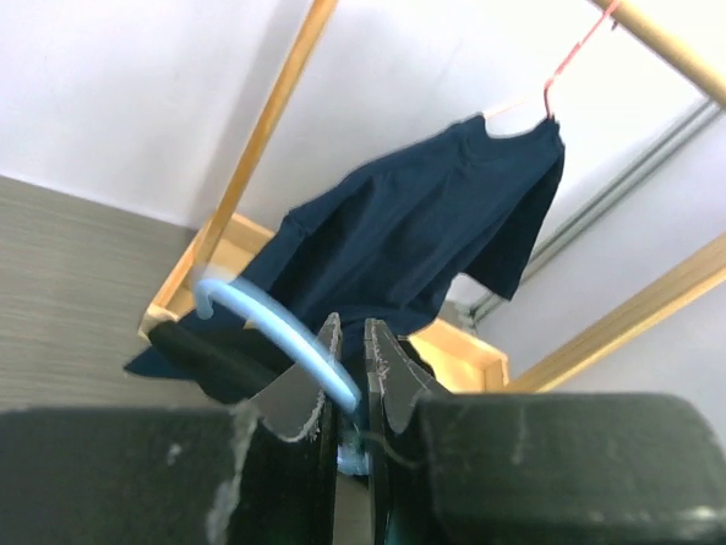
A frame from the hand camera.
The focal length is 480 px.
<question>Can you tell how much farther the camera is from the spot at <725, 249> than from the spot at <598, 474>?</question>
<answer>510 mm</answer>
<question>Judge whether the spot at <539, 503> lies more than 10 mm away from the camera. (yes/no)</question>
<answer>yes</answer>
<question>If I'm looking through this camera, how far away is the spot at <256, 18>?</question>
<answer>549 mm</answer>
